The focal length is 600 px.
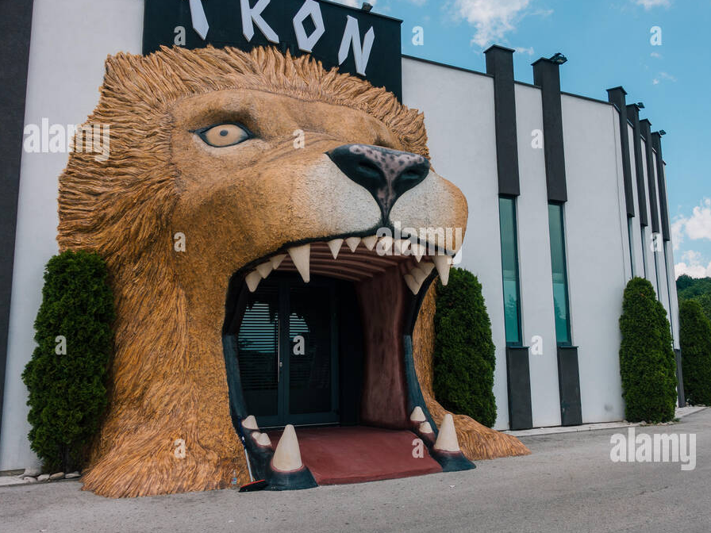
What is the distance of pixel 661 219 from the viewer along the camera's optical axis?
15826 millimetres

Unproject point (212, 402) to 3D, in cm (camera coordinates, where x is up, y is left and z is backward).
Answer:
(-110, 115, -502)

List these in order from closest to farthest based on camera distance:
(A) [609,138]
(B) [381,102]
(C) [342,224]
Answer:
(C) [342,224]
(B) [381,102]
(A) [609,138]

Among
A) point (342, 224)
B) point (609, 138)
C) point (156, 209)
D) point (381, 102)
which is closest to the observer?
point (342, 224)

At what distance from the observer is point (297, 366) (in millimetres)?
7824

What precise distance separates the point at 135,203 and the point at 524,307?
6.61m

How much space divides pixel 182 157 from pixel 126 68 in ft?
4.46

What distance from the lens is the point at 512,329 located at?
9949mm

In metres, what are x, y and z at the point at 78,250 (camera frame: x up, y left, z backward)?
(0.15, 2.68, -6.22)

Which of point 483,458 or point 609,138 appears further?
point 609,138

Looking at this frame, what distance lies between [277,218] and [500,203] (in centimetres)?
650

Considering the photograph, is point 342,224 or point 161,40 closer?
point 342,224

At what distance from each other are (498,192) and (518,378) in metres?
3.17

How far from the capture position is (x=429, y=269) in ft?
17.9

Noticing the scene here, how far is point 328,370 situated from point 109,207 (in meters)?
3.43

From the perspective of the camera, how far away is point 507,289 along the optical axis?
10034 millimetres

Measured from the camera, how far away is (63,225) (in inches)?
245

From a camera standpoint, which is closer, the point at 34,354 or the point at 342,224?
the point at 342,224

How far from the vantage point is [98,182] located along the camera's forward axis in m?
5.93

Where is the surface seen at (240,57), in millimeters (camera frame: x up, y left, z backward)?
(2075, 1128, -6211)

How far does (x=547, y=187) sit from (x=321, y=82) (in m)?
5.91

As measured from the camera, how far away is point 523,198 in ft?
34.2

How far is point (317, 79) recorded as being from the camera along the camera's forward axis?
6283mm
